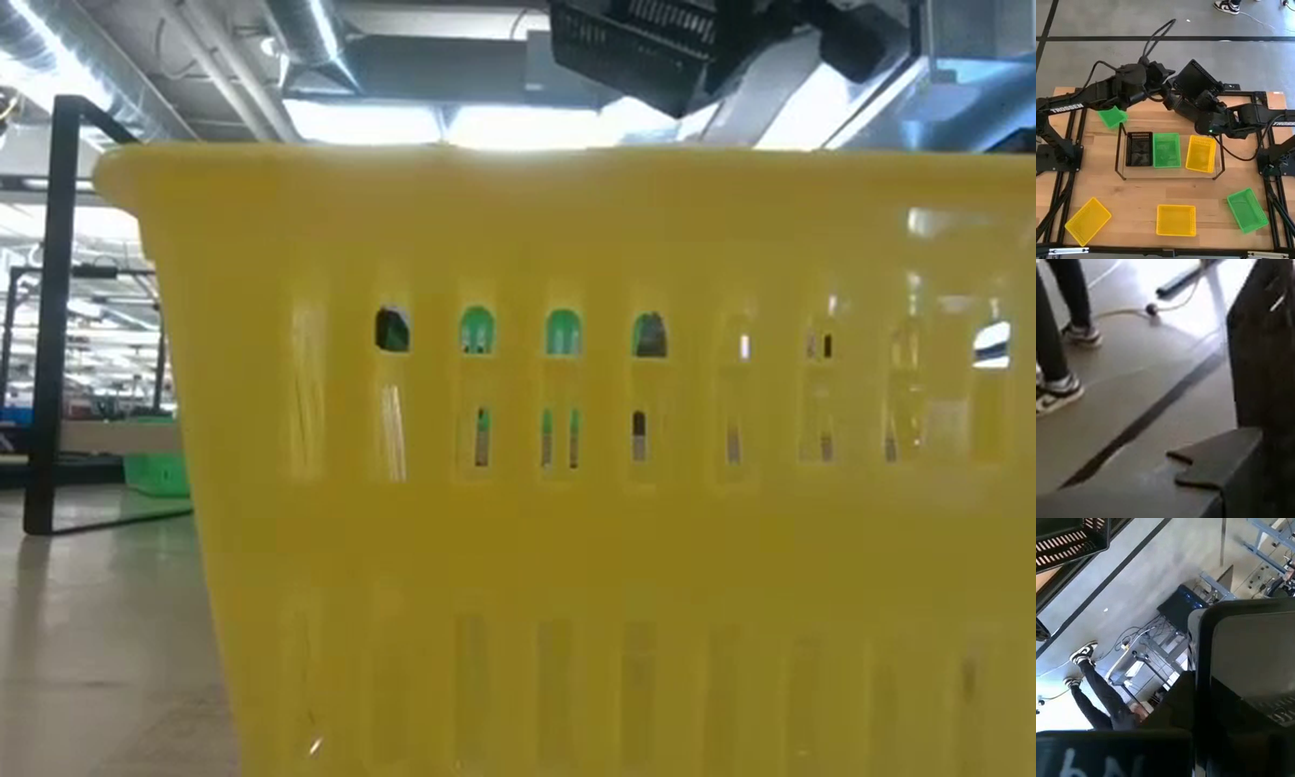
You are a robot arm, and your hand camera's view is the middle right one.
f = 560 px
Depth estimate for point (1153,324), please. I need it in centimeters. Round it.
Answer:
303
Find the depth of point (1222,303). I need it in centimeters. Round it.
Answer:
302
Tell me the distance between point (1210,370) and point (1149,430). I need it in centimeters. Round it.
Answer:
42
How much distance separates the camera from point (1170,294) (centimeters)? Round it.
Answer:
322
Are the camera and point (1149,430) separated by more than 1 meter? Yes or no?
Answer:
yes
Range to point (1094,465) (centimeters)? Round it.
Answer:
224
